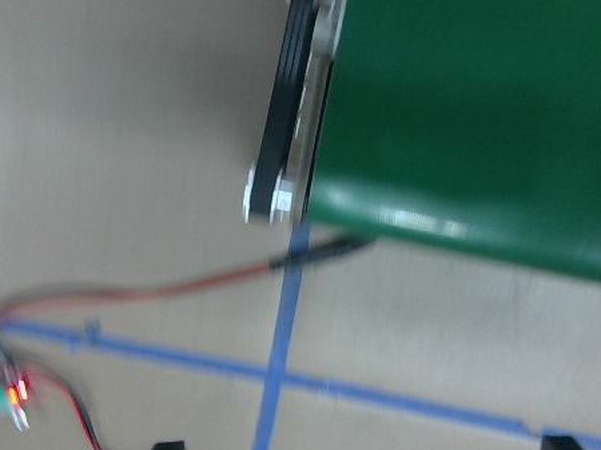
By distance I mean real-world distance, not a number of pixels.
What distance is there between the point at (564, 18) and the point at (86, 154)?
24.5 cm
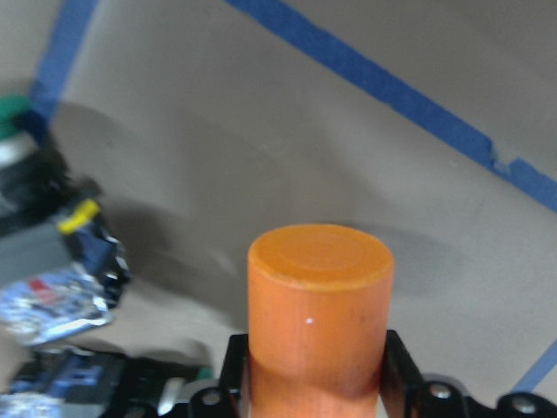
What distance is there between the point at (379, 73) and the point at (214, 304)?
11.1 cm
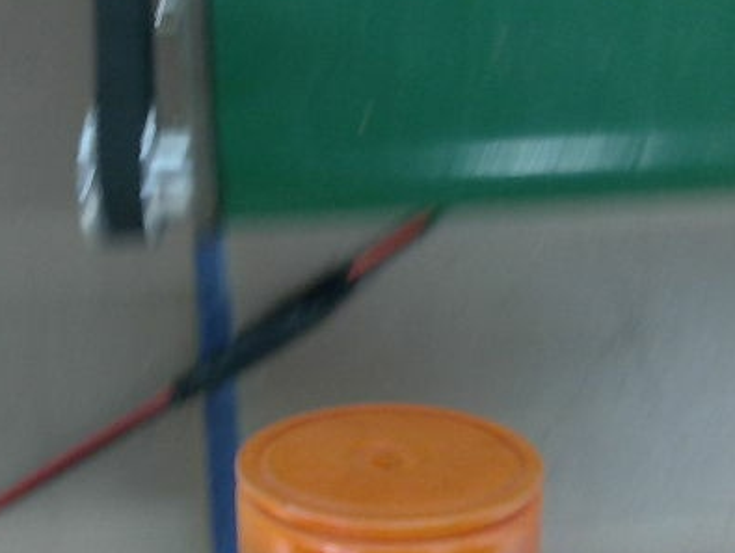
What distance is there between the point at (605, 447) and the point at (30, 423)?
17.3 cm
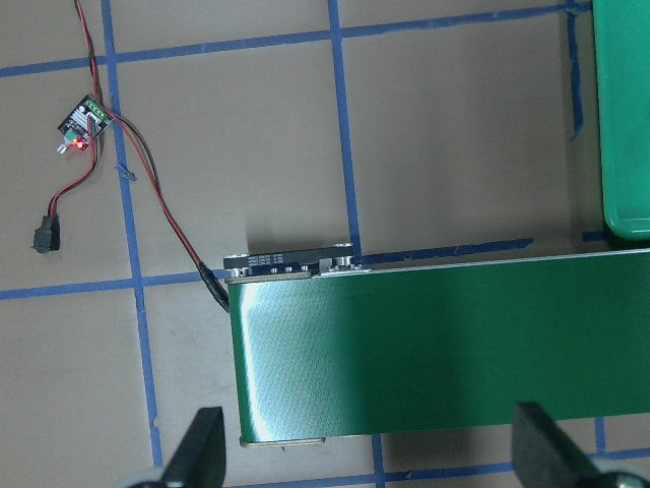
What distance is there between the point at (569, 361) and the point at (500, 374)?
6.4 cm
